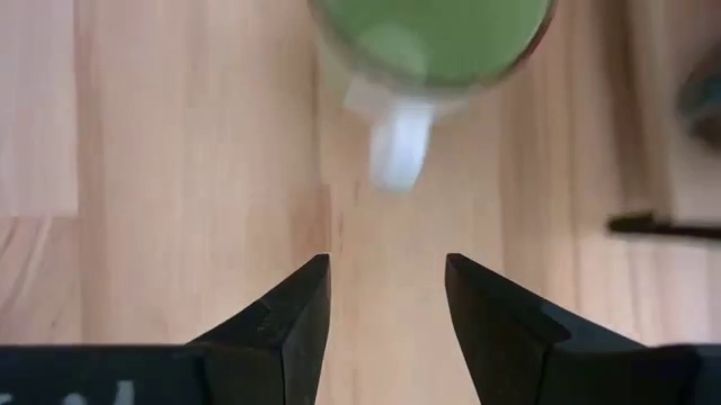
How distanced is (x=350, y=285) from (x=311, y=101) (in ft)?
0.374

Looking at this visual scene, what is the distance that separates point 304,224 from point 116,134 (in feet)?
0.396

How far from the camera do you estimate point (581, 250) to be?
0.777 ft

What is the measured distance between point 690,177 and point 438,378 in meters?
0.182

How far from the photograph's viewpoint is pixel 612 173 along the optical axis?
24.0 cm

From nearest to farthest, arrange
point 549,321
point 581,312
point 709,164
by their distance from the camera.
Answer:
point 549,321, point 709,164, point 581,312

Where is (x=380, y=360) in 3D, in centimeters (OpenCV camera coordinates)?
(1.4, 9.5, 22.1)

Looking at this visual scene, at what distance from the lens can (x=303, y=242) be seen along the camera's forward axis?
0.219m

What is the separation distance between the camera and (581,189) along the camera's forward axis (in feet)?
0.781

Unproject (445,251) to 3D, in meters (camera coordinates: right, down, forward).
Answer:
(0.055, 0.029, 0.228)

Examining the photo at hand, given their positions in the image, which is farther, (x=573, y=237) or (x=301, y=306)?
(x=573, y=237)

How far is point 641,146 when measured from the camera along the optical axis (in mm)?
243

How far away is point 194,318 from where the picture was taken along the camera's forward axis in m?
0.211

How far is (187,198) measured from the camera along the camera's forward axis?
0.213 m

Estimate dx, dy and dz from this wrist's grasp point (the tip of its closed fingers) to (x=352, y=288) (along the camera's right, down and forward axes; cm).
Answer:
(-1.4, 3.2, 11.2)

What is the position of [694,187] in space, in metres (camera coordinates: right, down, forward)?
(0.183, -0.009, 0.196)

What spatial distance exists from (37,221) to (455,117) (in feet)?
0.829

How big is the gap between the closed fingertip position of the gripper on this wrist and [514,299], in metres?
0.041

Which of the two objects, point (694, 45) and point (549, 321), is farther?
point (694, 45)

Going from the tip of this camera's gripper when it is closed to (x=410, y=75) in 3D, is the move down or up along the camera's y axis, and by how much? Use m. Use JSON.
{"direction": "up", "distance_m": 0.062}

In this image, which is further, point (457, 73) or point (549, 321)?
point (457, 73)

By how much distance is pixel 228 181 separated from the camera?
0.708ft

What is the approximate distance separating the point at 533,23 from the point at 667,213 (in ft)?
0.495

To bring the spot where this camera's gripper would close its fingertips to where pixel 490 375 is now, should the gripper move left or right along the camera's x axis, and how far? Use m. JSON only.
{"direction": "right", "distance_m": 0.018}

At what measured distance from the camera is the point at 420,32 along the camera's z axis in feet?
0.406

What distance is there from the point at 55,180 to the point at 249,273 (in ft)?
0.399

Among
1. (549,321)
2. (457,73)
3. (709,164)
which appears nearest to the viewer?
(549,321)
